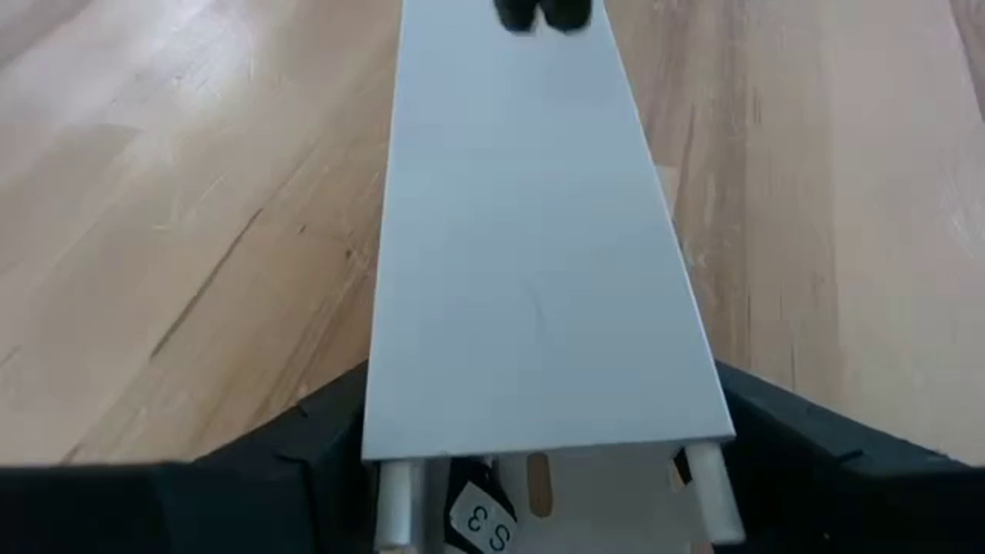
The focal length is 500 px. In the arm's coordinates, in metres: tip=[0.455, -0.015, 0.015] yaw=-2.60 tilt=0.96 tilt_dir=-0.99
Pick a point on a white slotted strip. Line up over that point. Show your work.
White slotted strip: at (537, 263)
Going straight down, the gripper lands at: (542, 369)
Error right in the image ≈ -0.001 m
Error up in the image ≈ 0.005 m
Image right, in the arm's axes = (cos(yaw), sin(yaw)) = (cos(-2.60), sin(-2.60)) = (-0.857, -0.516)
Image up, in the arm's axes = (-sin(yaw), cos(yaw)) = (0.516, -0.857)
Move = error right × image right + error up × image up = -0.001 × (-0.857, -0.516) + 0.005 × (0.516, -0.857) = (0.003, -0.004) m
New position = tip + move = (0.455, -0.015) + (0.003, -0.004) = (0.458, -0.019) m
Distance to move = √(0.003² + (-0.004)²) = 0.005 m
Lined up before the move (within 0.02 m)? 0.005 < 0.02, so yes
